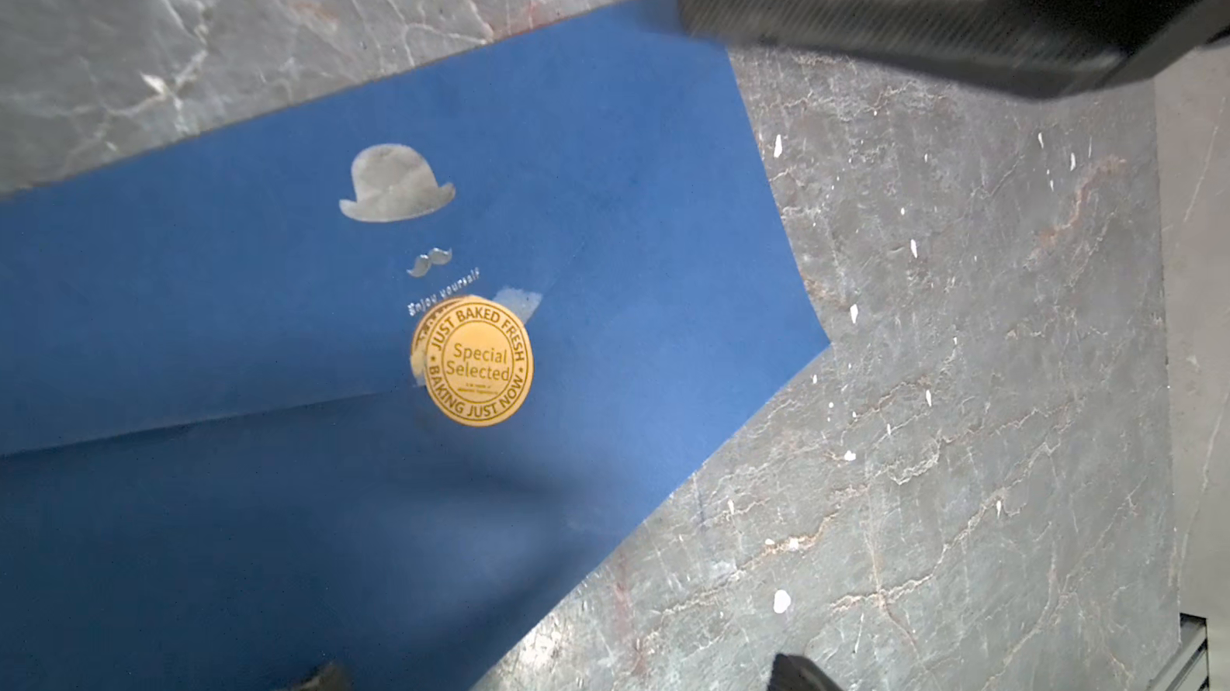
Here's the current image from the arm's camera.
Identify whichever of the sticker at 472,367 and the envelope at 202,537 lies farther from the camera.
The sticker
